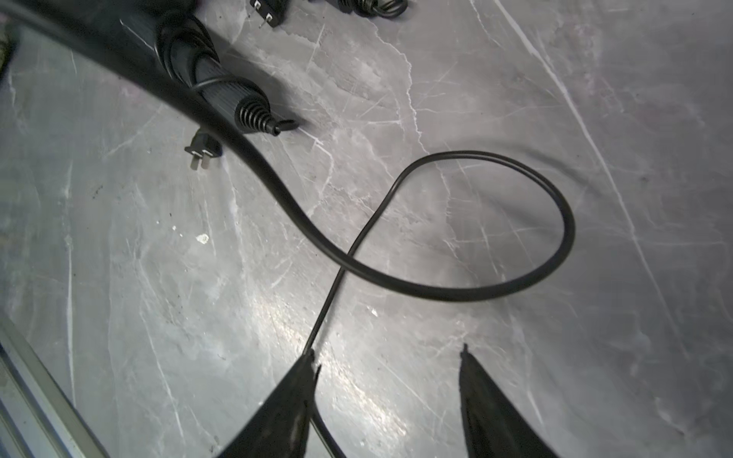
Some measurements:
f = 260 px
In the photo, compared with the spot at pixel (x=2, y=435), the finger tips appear higher.
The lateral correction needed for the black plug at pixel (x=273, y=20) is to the left.
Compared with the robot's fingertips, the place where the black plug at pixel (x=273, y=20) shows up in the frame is higher.
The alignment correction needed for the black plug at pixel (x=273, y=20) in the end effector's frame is 109 mm to the left and 143 mm up.
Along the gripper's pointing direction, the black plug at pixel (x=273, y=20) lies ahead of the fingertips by 254 mm.
